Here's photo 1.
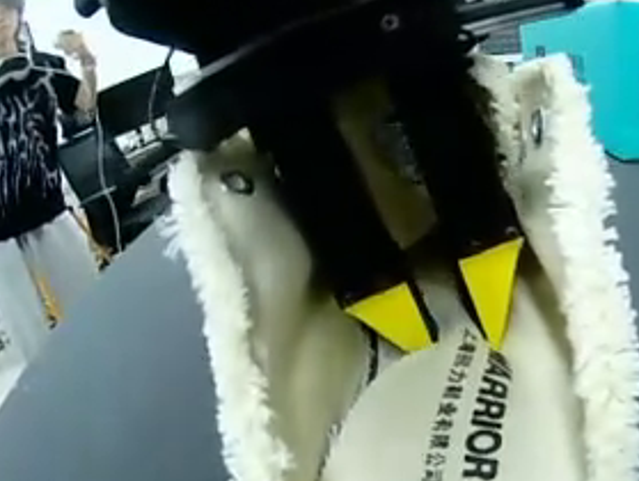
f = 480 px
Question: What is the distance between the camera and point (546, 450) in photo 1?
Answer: 8.8 centimeters

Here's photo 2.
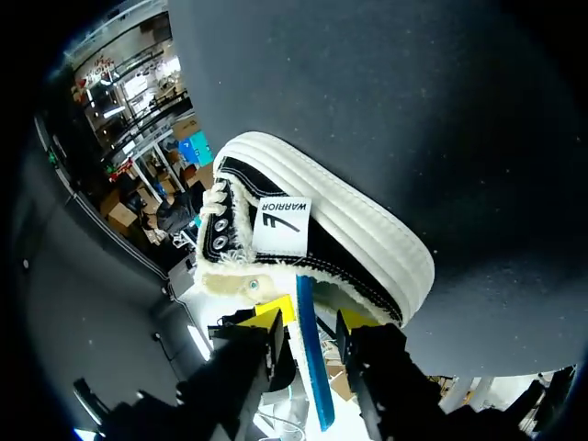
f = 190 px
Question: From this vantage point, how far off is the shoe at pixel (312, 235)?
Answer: 11.2 centimeters

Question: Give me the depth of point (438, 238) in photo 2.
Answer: 8.6 centimeters

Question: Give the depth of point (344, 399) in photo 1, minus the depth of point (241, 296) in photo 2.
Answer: -4.0 centimeters

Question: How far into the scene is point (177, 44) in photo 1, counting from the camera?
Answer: 11.0 centimeters

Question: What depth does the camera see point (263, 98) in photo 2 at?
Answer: 12.7 centimeters

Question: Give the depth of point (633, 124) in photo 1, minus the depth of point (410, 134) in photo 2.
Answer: 27.3 centimeters

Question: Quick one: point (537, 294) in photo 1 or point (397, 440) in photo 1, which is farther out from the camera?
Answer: point (537, 294) in photo 1

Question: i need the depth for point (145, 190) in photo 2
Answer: 180.1 centimeters

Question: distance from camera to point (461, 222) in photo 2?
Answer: 6.9 centimeters

